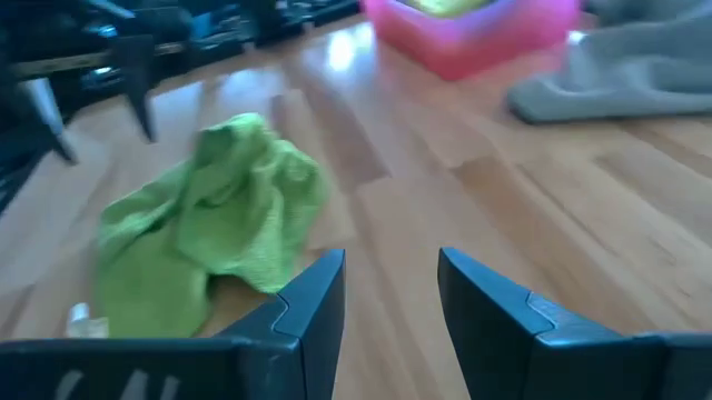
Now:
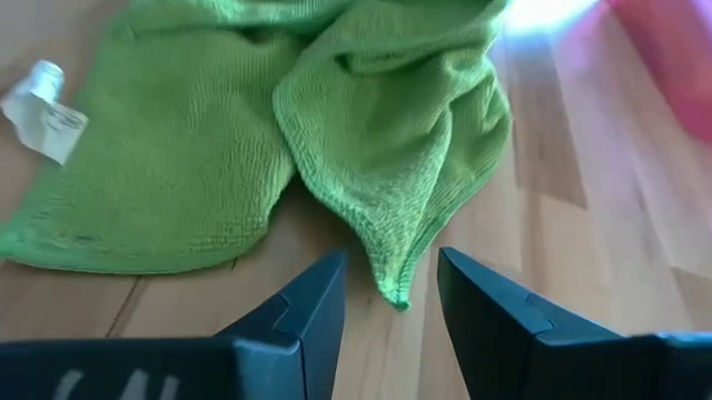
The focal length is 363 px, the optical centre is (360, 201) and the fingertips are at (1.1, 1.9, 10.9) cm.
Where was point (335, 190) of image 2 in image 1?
[227, 264]
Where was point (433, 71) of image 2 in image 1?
[251, 176]
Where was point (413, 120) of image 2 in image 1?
[254, 205]
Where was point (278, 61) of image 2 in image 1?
[175, 228]
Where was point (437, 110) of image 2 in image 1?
[263, 192]
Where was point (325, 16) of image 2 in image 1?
[183, 192]
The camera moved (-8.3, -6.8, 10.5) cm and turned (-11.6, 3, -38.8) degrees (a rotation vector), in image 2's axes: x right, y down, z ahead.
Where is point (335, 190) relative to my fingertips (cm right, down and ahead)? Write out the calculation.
Match in image 1: (227, 264)
Lens distortion: small
Without the rotation = (227, 264) rotated by (11.6, -3, 38.8) degrees = (219, 89)
Shift in x = 219 − 335 = -116 px
Pixels from centre = 219 − 360 = -141 px
Depth = (focal length × move right − pixels from centre × move ahead) ÷ shift = (363 × (-8.3) − (-141) × 10.5) ÷ (-116) = (-3012.9 − (-1480.5)) ÷ (-116) = -1532.4 ÷ (-116) = 13.2 cm
Right of the camera = (x − centre x) × depth ÷ focal length = (335 − 360) × 13.2 ÷ 363 = -0.9 cm
Down from the camera = (y − centre y) × depth ÷ focal length = (190 − 201) × 13.2 ÷ 363 = -0.4 cm
From the fingertips = (right, down, depth) − fingertips = (-0.9, -0.4, 13.2) − (1.1, 1.9, 10.9) = (-2.0, -2.3, 2.3) cm
Between the fingers? no
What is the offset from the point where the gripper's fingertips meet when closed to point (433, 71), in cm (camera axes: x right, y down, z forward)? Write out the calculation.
Match in image 1: (251, 176)
Lens distortion: small
Without the rotation = (251, 176) rotated by (11.6, -3, 38.8) degrees = (293, 30)
Shift in x = 293 − 433 = -140 px
Pixels from centre = 293 − 360 = -67 px
Depth = (focal length × move right − pixels from centre × move ahead) ÷ shift = (363 × (-8.3) − (-67) × 10.5) ÷ (-140) = (-3012.9 − (-703.5)) ÷ (-140) = -2309.4 ÷ (-140) = 16.5 cm
Right of the camera = (x − centre x) × depth ÷ focal length = (433 − 360) × 16.5 ÷ 363 = 3.3 cm
Down from the camera = (y − centre y) × depth ÷ focal length = (71 − 201) × 16.5 ÷ 363 = -5.9 cm
From the fingertips = (right, down, depth) − fingertips = (3.3, -5.9, 16.5) − (1.1, 1.9, 10.9) = (2.2, -7.8, 5.6) cm
Between the fingers? no
